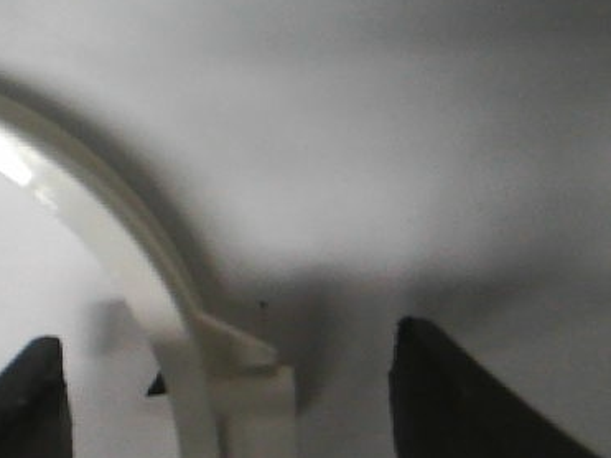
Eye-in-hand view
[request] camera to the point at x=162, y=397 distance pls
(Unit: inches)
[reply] about 5.6 inches
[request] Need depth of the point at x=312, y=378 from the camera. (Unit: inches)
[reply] about 5.6 inches
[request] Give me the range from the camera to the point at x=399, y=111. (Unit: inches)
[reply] about 5.3 inches
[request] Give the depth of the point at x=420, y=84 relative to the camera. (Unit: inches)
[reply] about 5.3 inches
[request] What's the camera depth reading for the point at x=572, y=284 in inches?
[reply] about 5.6 inches
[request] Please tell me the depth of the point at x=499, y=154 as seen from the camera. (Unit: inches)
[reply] about 5.4 inches
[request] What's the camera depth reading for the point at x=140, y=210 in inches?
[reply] about 5.0 inches
